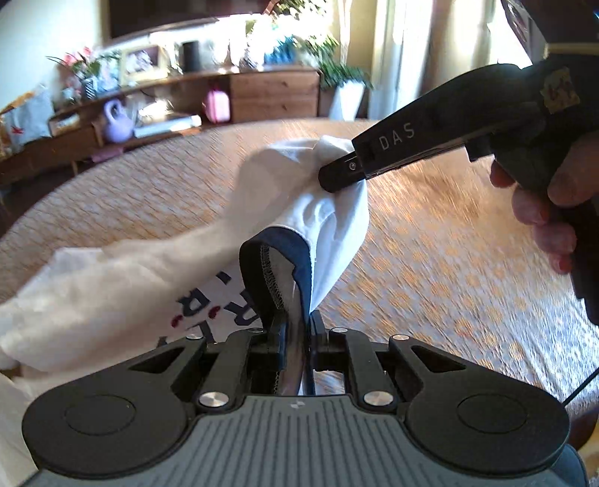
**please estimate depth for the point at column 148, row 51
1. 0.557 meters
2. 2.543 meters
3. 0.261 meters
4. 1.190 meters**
4

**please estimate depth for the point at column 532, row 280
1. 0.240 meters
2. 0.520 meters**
1

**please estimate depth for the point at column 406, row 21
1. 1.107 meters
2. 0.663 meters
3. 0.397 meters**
1

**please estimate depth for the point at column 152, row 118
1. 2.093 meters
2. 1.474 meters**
2

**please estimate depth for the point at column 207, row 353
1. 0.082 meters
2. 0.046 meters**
1

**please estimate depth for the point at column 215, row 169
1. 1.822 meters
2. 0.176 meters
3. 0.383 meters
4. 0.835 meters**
3

